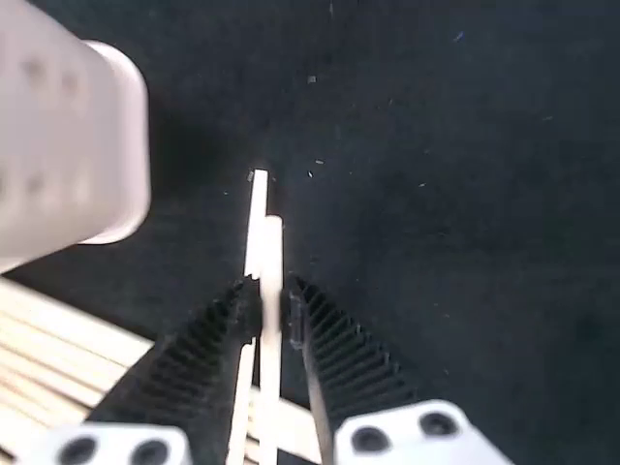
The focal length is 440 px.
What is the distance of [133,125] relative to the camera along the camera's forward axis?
0.155m

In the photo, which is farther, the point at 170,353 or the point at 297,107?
the point at 297,107

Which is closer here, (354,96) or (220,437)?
(220,437)

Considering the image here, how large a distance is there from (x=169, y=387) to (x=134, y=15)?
0.136 meters

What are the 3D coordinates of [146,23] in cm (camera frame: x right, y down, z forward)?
(-5.8, -7.4, 16.2)

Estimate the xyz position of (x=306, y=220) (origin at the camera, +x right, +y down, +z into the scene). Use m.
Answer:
(0.001, -0.002, 0.170)

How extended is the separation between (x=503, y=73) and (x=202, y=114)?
0.367ft

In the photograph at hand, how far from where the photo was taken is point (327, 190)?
16.9 centimetres

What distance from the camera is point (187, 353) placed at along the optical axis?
0.097 m

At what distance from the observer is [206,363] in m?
0.095

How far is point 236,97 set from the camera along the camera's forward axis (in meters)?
0.165

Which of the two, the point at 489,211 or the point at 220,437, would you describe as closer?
the point at 220,437

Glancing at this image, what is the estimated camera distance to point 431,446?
7.3 cm

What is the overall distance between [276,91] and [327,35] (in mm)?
27

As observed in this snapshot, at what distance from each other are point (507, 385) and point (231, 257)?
0.122 meters

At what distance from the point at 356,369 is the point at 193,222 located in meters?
0.100

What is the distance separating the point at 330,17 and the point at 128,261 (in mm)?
120

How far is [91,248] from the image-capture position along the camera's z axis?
173mm

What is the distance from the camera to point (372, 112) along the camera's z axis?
16.5cm

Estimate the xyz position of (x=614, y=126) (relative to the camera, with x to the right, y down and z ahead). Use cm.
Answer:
(11.5, -3.7, 16.3)

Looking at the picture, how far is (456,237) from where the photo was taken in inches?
6.69
